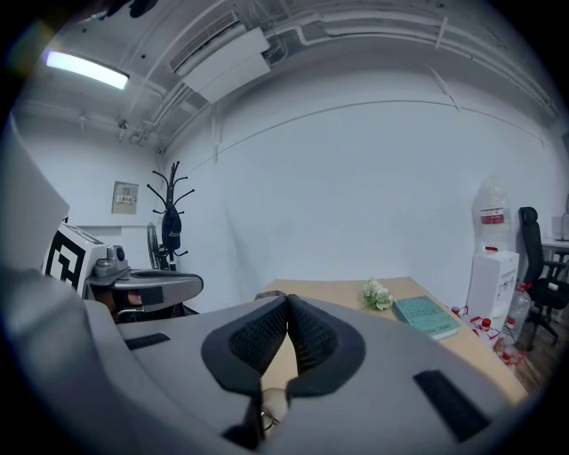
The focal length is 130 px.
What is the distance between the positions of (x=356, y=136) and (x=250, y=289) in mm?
1787

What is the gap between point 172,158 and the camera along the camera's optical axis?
219.6 centimetres

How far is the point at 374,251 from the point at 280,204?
86.8 cm

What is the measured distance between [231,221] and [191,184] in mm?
1148

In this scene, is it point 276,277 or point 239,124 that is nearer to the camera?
point 276,277

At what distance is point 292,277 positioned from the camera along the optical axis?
1142mm

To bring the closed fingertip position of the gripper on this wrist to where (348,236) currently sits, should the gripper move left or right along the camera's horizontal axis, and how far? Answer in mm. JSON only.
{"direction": "right", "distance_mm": 472}

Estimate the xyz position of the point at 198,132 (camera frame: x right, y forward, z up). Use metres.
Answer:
(-1.559, 1.832, 1.683)

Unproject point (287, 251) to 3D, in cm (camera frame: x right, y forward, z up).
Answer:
(0.3, 116.9, -20.1)

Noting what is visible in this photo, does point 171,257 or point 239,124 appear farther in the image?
point 239,124

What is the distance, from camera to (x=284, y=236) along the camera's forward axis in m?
1.184

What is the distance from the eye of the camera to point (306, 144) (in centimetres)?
112.4

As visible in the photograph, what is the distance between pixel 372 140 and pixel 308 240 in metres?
1.009

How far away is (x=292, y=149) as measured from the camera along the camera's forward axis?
117.4cm

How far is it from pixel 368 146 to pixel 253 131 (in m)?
1.245

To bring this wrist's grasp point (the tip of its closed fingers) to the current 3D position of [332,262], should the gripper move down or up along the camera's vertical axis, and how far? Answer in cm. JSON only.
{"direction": "down", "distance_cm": 21.9}

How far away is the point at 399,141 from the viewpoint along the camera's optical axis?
808 mm

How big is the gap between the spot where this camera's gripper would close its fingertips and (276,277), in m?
1.178

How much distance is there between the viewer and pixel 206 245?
5.308 feet

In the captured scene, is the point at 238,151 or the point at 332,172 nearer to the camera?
the point at 332,172

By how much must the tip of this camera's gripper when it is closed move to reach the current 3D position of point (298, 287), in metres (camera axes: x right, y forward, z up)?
(0.088, 0.839, -0.384)

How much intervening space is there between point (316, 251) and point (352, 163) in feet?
2.523

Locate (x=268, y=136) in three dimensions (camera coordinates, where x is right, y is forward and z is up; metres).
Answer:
(-0.197, 1.285, 0.991)

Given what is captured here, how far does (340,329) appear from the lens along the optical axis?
0.190ft

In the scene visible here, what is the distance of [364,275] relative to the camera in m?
0.922
